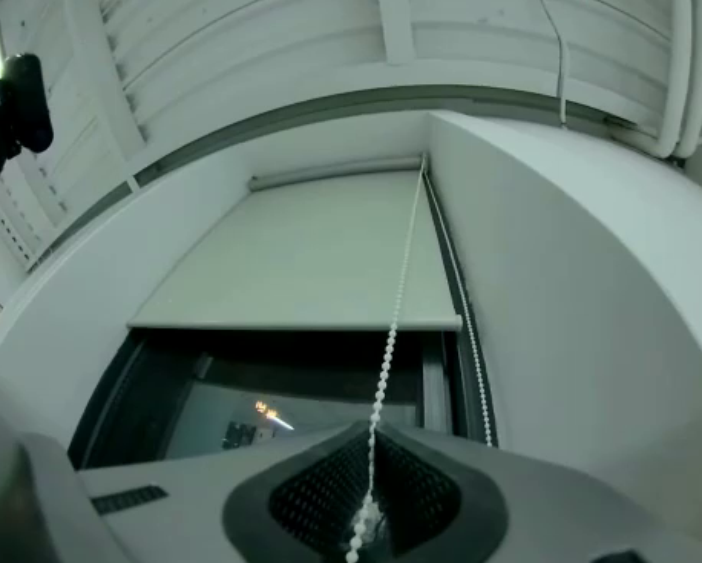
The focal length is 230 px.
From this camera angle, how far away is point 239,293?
1.525ft

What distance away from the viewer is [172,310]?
0.473m

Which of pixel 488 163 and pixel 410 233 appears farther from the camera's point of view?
pixel 410 233

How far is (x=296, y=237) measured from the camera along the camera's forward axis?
59.9 centimetres

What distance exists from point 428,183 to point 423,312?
0.590 metres

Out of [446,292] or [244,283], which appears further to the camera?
[244,283]

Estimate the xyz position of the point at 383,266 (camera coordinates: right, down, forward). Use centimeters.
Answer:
(6.3, -3.0, 44.3)

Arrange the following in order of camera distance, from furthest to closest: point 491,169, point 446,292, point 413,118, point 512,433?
point 413,118
point 446,292
point 491,169
point 512,433

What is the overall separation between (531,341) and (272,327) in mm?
362

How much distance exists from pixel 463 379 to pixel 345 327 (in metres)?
0.185

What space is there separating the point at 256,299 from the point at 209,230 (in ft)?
1.770

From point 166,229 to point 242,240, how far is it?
269 mm

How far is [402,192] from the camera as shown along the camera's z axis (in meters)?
0.717

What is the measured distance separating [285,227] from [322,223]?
111 mm

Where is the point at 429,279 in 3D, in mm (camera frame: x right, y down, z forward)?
(138, -4, 392)

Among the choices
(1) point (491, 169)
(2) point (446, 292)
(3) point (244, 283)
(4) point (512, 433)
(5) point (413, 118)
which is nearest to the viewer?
(4) point (512, 433)

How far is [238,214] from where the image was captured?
849 millimetres

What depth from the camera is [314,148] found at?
965 millimetres

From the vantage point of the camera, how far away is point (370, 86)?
33.89 inches

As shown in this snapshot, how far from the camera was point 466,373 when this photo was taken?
263 mm

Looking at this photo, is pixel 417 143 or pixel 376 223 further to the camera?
pixel 417 143

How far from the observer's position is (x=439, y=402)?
26.9 cm

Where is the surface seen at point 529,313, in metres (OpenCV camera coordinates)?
(0.154, 0.025, 0.166)
